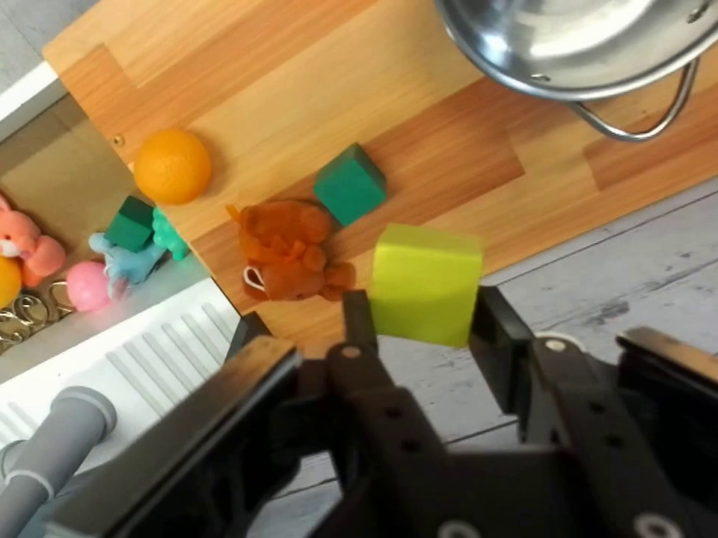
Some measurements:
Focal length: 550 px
**Question:** If you removed whichever of the green cube near (129, 229) or the coral rabbit toy near (20, 241) is further left in the image, which would remain?
a. the green cube
b. the coral rabbit toy
**Answer:** a. the green cube

**Question:** Rejecting the object shown lower in the frame, which of the plastic orange near (173, 163) or the block near (428, 260) would be chosen?
a. the block
b. the plastic orange
**Answer:** b. the plastic orange

**Question:** Switching this landscape shot to portrait by rotating it 90 degrees to the left, is the green cube near (129, 229) below or above the coral rabbit toy near (20, 241)?
a. above
b. below
**Answer:** a. above

**Question:** If a lamp at the camera lit two equally pale objects, which would get more light, the block near (428, 260) or the green cube near (129, 229)?
a. the green cube
b. the block
**Answer:** b. the block

**Question:** A time-of-flight sensor at the camera times light round trips. Which gives the shorter round trip: the block near (428, 260) or the green cube near (129, 229)?
a. the block
b. the green cube
**Answer:** a. the block

**Question:** With x counting up from the image's left edge, would assigning the plastic orange near (173, 163)'s x to the block near (428, 260) by mistake give an x that is too large or too small?
a. too small
b. too large
**Answer:** a. too small

